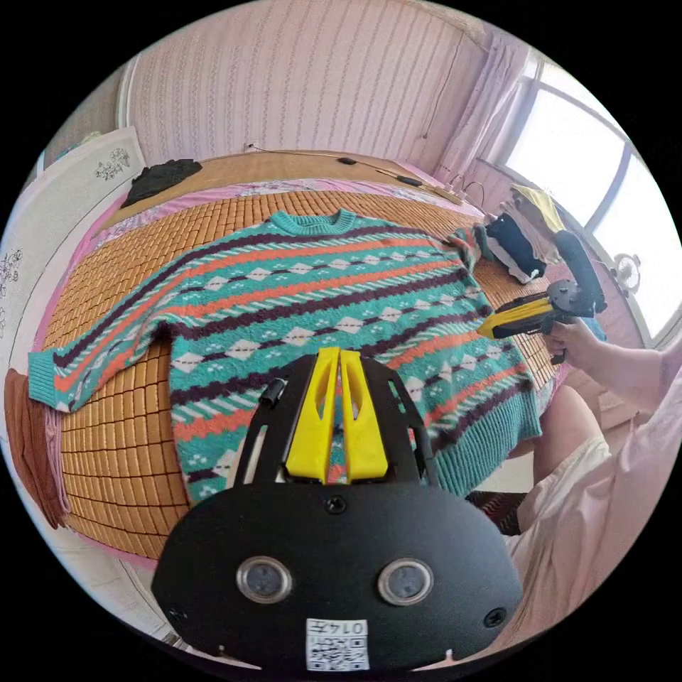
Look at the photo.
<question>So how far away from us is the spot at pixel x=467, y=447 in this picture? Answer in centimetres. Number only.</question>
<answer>23.7</answer>
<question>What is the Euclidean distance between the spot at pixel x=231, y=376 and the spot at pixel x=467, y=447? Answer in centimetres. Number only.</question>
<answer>33.5</answer>
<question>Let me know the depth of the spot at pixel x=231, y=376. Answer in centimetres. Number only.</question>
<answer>22.3</answer>
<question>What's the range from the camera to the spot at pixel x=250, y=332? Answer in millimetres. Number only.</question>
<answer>260</answer>
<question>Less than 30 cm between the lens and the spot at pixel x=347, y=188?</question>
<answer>No</answer>
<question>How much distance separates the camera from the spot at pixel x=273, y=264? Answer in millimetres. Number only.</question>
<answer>341</answer>
